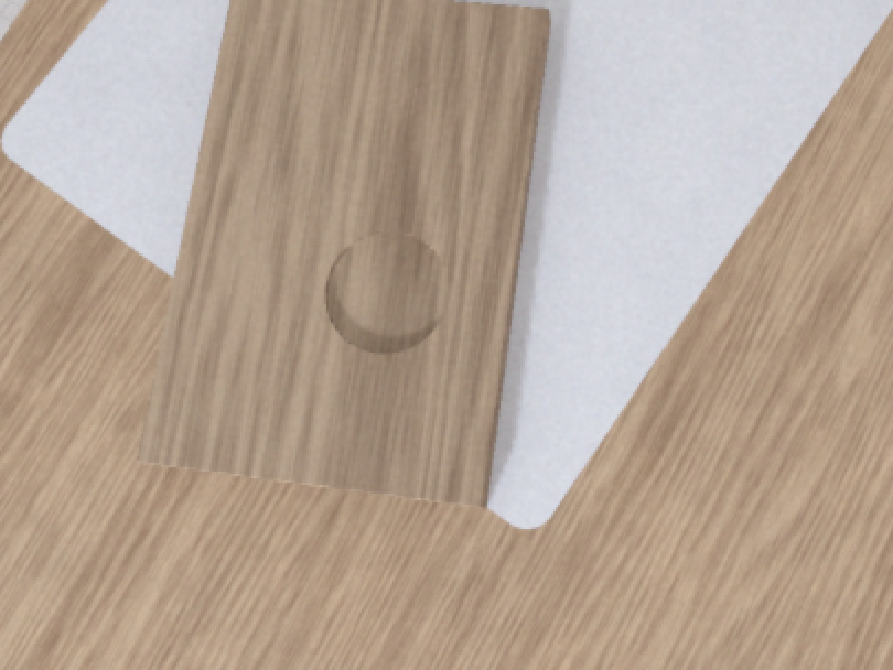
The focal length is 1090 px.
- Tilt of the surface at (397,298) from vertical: 90 degrees
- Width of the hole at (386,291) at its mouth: 0.05 meters
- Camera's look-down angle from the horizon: 78 degrees
